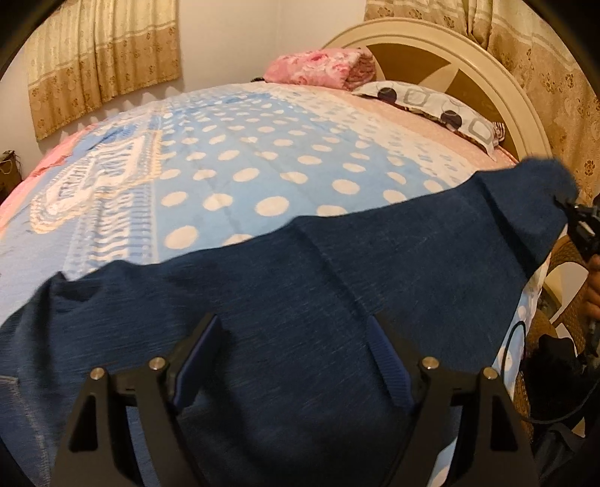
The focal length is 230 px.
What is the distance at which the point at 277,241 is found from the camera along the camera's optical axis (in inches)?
6.56

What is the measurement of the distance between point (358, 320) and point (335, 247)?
59 mm

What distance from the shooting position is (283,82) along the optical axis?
0.960 metres

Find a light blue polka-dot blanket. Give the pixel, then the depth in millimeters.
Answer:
[244,161], 278 millimeters

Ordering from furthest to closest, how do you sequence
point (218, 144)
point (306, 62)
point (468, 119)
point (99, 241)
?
1. point (306, 62)
2. point (468, 119)
3. point (218, 144)
4. point (99, 241)

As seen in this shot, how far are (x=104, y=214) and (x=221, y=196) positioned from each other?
160mm

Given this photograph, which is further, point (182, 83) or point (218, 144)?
point (182, 83)

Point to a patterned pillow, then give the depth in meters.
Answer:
(431, 105), 0.572 meters

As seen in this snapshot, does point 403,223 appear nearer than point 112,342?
No

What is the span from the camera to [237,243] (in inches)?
6.50

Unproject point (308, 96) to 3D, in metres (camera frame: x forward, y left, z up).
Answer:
(0.644, -0.053, 0.546)

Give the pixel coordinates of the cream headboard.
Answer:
(469,64)

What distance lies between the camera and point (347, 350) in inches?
4.79

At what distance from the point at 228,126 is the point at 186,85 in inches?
72.90

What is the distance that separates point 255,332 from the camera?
0.123 metres

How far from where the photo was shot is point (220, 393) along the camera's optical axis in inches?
3.85

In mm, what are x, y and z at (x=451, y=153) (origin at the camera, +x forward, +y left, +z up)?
(397, -366, 237)

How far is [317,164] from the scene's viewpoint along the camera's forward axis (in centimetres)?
27.6

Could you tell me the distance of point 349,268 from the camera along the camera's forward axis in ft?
0.521

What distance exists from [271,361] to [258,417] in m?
0.032
